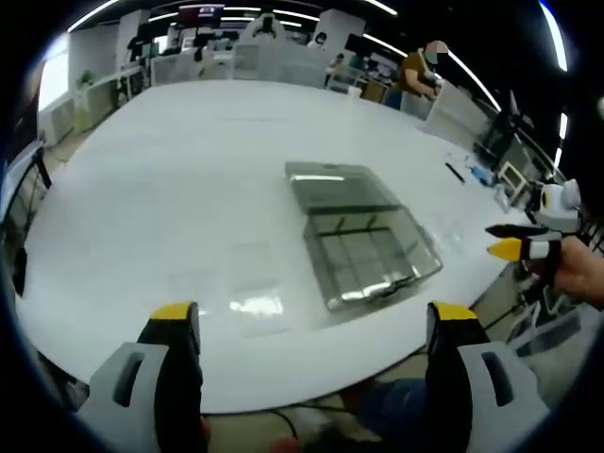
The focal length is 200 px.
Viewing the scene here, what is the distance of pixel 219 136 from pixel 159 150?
0.142m

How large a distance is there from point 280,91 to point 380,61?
4502 millimetres

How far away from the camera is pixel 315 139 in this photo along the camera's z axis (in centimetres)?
47.0

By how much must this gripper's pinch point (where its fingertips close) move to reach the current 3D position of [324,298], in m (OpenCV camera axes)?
(0.017, 0.038, 0.085)

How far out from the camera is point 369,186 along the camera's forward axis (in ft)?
1.158

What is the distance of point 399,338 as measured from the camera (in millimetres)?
195

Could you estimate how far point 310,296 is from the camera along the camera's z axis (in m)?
0.212

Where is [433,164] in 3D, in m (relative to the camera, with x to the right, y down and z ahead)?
(0.439, -0.195, 0.604)

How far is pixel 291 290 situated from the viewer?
212 millimetres

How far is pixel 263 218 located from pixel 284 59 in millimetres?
1180

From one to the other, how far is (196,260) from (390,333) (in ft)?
0.801

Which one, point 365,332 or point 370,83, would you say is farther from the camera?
point 370,83

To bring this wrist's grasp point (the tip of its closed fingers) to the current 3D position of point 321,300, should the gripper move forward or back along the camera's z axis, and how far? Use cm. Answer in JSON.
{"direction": "forward", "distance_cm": 8.7}

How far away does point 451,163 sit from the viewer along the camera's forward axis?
28.00 inches

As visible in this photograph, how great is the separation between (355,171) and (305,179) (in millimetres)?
107

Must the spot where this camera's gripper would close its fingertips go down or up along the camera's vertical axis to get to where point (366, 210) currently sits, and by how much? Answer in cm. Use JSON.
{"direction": "up", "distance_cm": 6.2}

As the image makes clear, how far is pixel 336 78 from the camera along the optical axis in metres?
2.462

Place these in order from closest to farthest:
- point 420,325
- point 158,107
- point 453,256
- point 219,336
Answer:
point 219,336 → point 420,325 → point 453,256 → point 158,107

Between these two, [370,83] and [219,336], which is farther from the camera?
[370,83]

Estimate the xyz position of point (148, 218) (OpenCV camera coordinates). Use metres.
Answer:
(-0.231, -0.001, 0.216)

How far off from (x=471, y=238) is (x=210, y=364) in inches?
21.62

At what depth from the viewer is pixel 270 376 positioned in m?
0.144

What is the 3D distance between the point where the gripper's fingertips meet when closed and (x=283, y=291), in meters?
0.094

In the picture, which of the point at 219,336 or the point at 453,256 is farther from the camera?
the point at 453,256

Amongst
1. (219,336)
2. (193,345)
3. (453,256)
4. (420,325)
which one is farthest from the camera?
(453,256)

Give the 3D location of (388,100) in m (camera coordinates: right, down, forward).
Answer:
(0.622, -0.954, 1.324)

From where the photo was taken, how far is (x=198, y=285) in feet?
0.609
